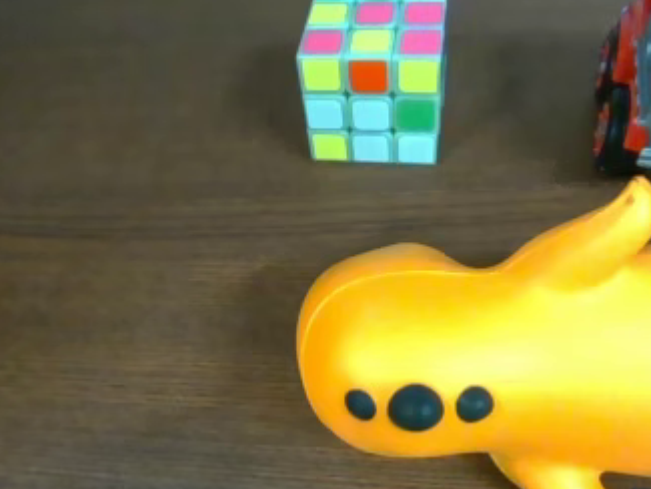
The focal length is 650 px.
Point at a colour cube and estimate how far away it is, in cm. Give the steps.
Pixel: (371, 47)
Edge pixels: (299, 67), (443, 70)
Span in pixels = √((443 − 299)² + (70 − 67)²) = 144 px
Physical span ≈ 5.6 cm
Depth = focal length × physical span ÷ span in pixels = 650 × 5.6 ÷ 144 = 25.3 cm
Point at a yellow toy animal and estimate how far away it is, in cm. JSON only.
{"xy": [585, 361], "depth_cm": 16.3}
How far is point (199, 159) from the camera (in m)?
0.312
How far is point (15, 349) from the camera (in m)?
0.259
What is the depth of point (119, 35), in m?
0.386
